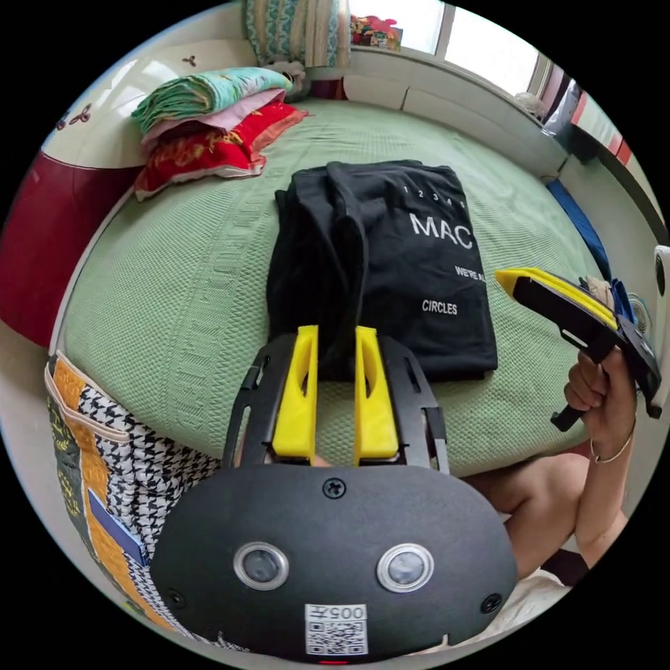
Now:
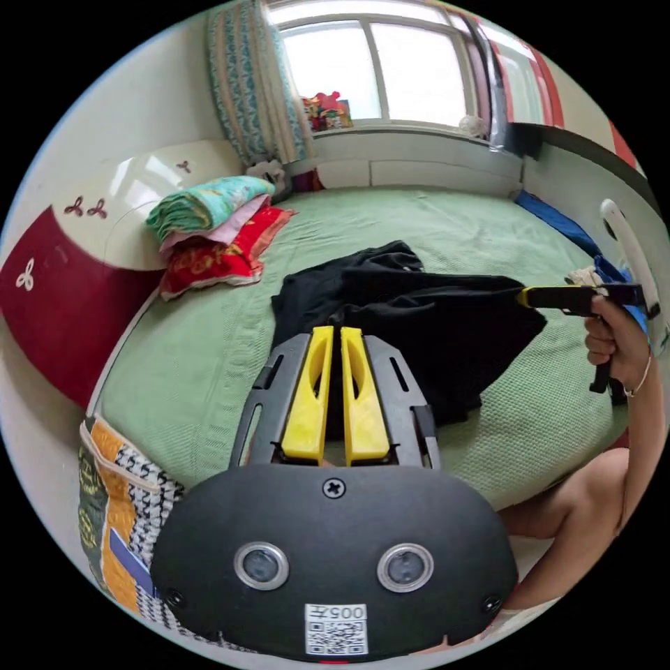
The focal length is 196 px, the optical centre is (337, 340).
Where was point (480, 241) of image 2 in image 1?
[513, 204]
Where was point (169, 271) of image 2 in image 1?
[149, 166]
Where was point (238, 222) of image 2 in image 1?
[243, 111]
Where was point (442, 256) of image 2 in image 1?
[479, 202]
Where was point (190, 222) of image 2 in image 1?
[186, 107]
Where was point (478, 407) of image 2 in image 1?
[493, 369]
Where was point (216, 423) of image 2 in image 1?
[192, 350]
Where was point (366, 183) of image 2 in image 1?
[396, 106]
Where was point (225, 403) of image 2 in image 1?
[205, 324]
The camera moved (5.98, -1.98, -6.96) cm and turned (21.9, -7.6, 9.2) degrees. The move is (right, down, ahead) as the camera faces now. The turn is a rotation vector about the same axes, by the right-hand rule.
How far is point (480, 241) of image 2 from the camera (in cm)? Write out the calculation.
Match in image 1: (513, 204)
Lens distortion: too large to triangulate
Estimated depth ≈ 54.3 cm
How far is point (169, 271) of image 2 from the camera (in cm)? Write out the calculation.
Match in image 1: (149, 166)
Lens distortion: too large to triangulate
Estimated depth ≈ 56.0 cm
